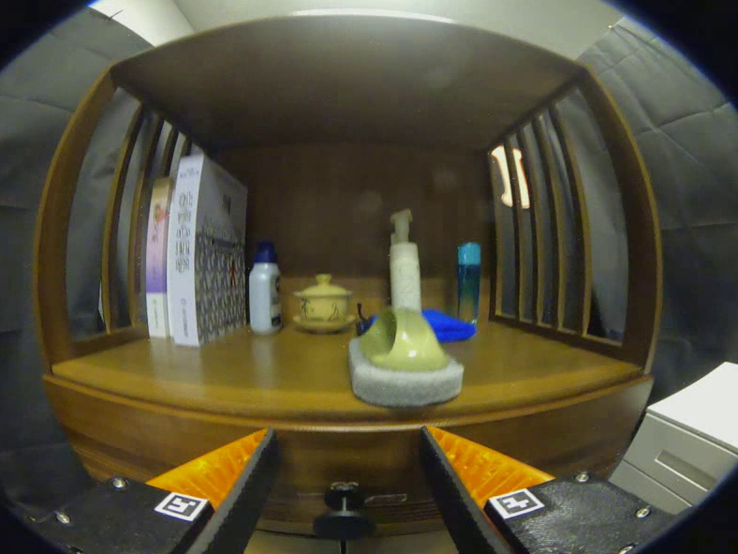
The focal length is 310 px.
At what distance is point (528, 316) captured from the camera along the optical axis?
0.41m

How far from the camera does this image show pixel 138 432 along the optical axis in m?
0.14

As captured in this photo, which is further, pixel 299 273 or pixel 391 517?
pixel 299 273

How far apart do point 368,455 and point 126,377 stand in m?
0.20

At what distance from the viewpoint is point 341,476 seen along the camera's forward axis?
14.6 centimetres

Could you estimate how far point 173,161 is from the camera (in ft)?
1.19

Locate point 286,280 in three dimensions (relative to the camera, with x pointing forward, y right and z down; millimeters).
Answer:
(496, -137, 6)

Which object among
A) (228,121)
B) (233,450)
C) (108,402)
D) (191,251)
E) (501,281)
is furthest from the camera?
(501,281)

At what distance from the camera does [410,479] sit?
14.9 centimetres

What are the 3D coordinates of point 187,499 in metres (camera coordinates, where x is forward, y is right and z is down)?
(0.055, -0.053, 0.075)

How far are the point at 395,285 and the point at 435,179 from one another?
9.75 inches

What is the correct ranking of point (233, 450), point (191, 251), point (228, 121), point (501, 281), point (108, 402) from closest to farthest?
point (233, 450) < point (108, 402) < point (191, 251) < point (228, 121) < point (501, 281)

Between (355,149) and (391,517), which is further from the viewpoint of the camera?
(355,149)

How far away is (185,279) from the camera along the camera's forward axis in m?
0.29

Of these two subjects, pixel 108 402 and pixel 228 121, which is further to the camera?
pixel 228 121

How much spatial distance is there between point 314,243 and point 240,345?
25.4 cm

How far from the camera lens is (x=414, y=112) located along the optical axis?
1.303 feet

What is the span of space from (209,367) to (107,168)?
3.085 ft

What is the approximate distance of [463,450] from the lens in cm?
11.2

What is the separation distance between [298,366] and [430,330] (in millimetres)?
119

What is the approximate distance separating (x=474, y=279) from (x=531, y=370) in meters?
0.22

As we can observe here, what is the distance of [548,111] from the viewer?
1.002 ft

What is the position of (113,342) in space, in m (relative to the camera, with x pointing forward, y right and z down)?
(0.245, -0.282, 0.076)
